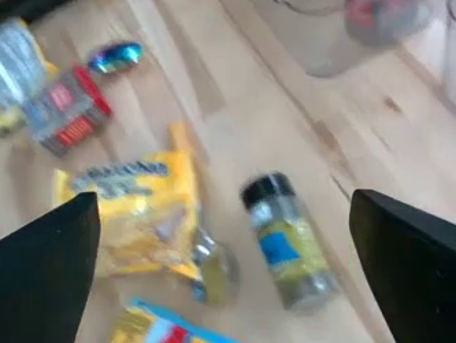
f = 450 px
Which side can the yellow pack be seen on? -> Left
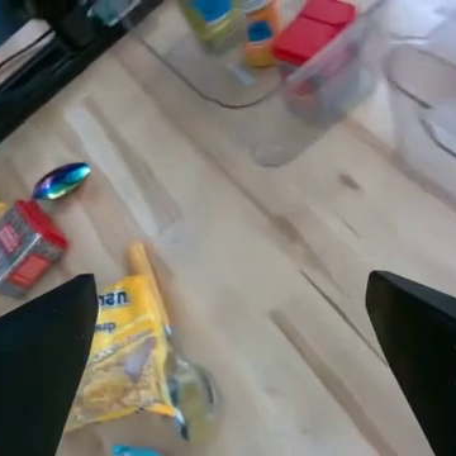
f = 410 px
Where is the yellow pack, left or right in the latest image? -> Left
